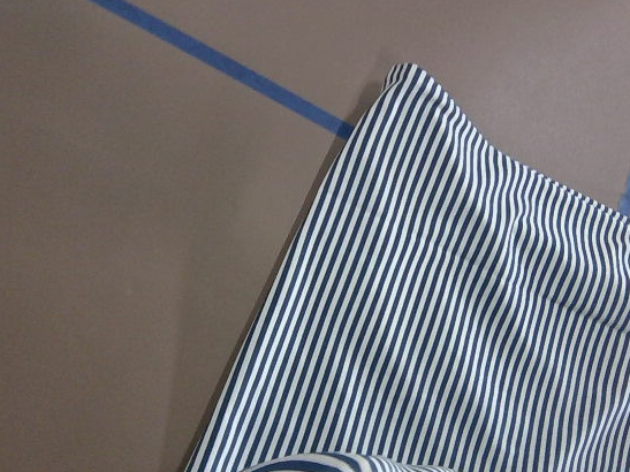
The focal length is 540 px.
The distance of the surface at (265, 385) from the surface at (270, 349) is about 0.7 inches.
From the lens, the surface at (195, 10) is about 12.2 inches away.
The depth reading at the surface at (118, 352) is 11.0 inches.
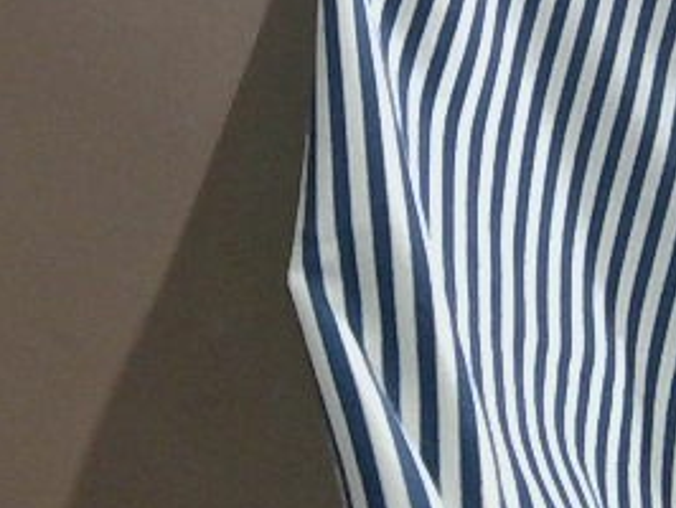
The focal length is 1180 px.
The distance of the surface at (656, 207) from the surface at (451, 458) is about 3.3 inches.
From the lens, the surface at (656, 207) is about 10.0 inches away.
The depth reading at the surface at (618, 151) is 10.0 inches.
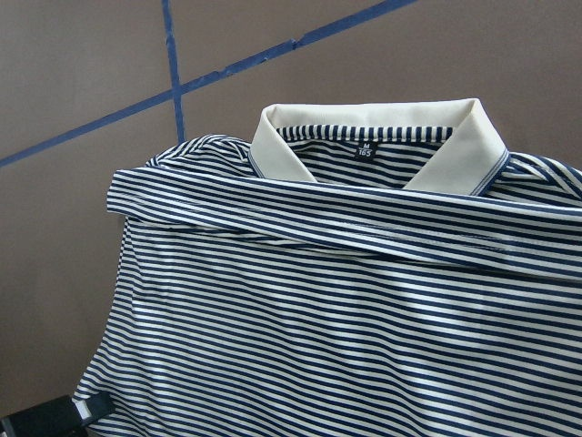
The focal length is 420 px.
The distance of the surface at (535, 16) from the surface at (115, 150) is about 15.0 inches.
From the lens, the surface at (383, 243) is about 10.5 inches away.
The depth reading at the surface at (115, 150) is 17.0 inches.
